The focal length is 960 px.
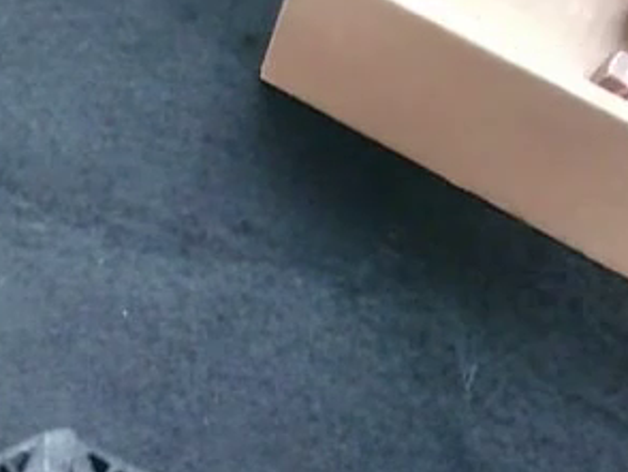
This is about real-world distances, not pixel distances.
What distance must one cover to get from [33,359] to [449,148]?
10.2 cm

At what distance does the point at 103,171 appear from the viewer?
208 millimetres

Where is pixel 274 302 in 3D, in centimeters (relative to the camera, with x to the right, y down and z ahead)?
(-0.8, 1.4, 20.2)

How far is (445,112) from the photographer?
21.5 centimetres

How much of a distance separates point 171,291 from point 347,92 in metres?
0.06

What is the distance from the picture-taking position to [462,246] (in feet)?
0.72

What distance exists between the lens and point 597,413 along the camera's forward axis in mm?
205

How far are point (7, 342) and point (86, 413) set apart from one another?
0.02 m

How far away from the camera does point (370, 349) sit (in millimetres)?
201

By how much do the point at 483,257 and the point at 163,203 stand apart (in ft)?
0.23

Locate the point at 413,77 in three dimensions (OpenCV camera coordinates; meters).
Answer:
(0.020, -0.033, 0.212)

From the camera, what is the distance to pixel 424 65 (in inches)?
8.20

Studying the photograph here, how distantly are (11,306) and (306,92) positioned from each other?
8.5 cm

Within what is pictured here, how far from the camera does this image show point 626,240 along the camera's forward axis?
22.4cm

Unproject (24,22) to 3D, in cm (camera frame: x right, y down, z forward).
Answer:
(-6.8, -5.0, 22.5)

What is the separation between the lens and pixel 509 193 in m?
0.23

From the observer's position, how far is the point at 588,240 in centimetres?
22.7

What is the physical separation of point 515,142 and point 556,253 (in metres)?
0.03
